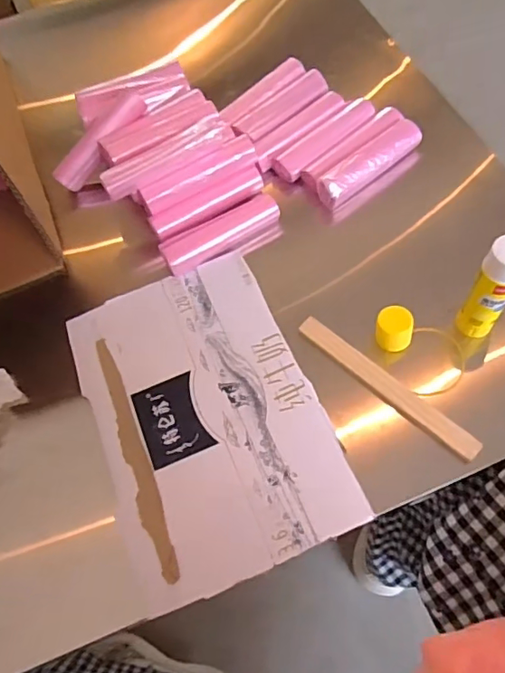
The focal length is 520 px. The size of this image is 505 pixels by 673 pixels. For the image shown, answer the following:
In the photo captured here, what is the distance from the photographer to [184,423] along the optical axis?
43.9 cm

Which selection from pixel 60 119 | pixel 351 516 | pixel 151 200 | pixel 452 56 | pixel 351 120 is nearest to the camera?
pixel 351 516

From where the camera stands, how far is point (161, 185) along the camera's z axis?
0.506 meters

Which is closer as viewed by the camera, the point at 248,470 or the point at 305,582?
the point at 248,470

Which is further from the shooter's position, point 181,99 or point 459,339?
point 181,99

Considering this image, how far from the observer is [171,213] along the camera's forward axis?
20.34 inches

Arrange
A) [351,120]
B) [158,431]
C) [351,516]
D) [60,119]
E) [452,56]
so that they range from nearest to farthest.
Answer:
[351,516]
[158,431]
[351,120]
[60,119]
[452,56]

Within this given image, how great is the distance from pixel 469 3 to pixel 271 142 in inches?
52.84

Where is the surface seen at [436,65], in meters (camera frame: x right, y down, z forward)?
(0.552, -0.812, 1.553)

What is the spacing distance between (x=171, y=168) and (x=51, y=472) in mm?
312

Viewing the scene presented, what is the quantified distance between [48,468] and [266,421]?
21.7 cm

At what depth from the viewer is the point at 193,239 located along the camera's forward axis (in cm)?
51.0

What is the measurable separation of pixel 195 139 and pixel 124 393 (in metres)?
0.246

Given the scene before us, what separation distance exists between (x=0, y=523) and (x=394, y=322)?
0.383m

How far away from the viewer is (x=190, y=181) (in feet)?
1.688

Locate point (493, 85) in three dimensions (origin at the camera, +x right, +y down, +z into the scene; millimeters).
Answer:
(697, -726, 1499)

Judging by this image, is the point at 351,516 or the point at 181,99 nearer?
the point at 351,516

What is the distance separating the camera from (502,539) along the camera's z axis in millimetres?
391

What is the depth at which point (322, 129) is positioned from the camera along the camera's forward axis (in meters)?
0.556

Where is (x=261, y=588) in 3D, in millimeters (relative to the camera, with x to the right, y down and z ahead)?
(13, 392, 806)

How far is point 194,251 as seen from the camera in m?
0.507

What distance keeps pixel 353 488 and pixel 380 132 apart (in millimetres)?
359

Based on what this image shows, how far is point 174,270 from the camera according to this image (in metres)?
0.497
